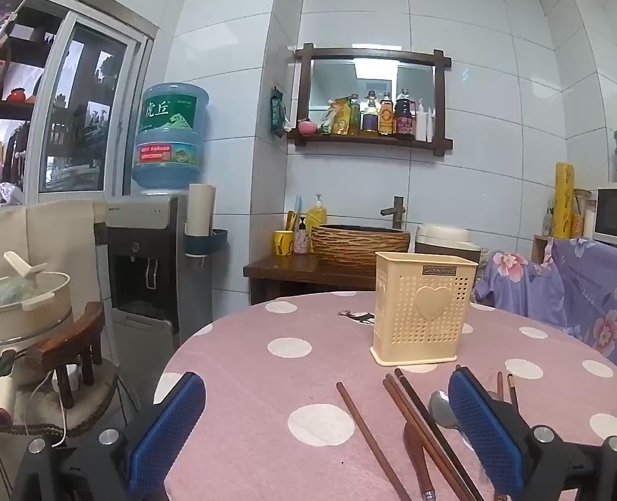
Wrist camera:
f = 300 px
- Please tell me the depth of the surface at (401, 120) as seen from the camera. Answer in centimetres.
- I'd estimate 121.3 cm.
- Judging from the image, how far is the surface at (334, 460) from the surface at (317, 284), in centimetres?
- roughly 88.1 cm
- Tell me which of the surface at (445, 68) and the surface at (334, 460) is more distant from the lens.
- The farther one is the surface at (445, 68).
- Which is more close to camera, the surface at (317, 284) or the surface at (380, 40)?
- The surface at (317, 284) is closer.
